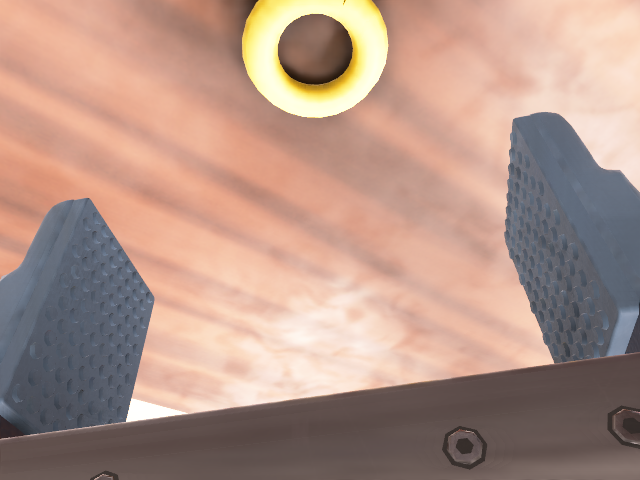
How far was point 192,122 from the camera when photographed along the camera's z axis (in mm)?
241

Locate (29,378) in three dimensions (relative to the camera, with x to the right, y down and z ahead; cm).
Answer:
(-5.1, 2.4, 9.3)

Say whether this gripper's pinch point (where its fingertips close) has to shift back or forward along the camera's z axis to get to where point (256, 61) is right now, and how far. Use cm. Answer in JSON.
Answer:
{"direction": "forward", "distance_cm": 7.7}

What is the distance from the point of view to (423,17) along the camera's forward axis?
8.36 inches

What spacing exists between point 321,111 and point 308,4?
0.145ft

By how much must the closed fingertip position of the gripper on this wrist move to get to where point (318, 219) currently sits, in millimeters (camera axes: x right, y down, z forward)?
(2, -6, 154)

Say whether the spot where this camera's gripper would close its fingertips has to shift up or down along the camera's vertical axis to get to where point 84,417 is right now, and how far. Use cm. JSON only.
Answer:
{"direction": "down", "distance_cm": 4.0}

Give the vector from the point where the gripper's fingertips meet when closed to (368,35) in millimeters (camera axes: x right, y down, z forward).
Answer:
(21, -72, 71)

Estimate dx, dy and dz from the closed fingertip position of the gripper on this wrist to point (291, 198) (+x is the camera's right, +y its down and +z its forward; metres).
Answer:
(-0.012, -0.016, 0.143)

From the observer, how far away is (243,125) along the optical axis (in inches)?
9.58

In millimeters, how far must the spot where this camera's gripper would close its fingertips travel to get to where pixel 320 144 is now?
127

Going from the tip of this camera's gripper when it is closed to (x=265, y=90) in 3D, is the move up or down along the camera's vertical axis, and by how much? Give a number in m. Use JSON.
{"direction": "up", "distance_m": 0.056}

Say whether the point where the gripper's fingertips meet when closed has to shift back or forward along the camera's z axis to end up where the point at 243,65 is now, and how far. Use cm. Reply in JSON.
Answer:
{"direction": "forward", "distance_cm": 9.2}

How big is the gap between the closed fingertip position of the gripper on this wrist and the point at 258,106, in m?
0.12

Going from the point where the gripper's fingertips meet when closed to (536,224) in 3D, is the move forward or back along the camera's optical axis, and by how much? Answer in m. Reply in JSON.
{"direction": "back", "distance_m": 0.025}

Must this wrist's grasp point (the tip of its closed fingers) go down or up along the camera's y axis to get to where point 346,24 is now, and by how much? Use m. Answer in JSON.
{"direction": "up", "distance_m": 0.076}

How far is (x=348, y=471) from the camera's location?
0.06 metres

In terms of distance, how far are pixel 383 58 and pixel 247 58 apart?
5.3cm

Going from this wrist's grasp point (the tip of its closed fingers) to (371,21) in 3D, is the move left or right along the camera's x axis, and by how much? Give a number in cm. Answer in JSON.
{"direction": "right", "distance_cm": 2.2}

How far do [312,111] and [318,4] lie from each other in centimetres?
4.4
